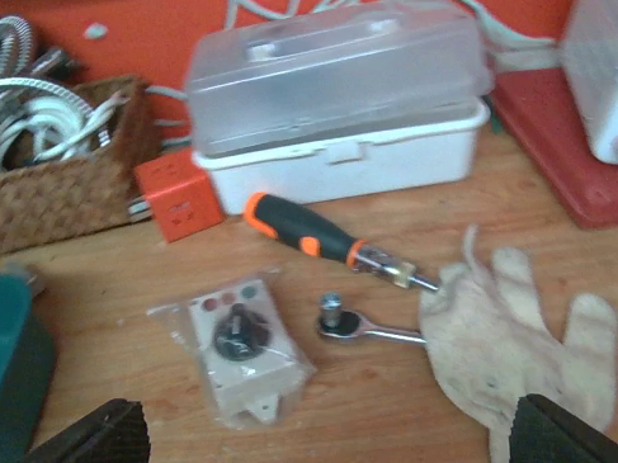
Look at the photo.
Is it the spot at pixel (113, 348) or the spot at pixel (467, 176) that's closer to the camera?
The spot at pixel (113, 348)
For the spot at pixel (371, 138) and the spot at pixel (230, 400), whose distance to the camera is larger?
The spot at pixel (371, 138)
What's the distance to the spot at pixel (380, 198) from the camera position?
0.482 m
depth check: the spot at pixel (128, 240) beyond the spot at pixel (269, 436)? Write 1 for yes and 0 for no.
1
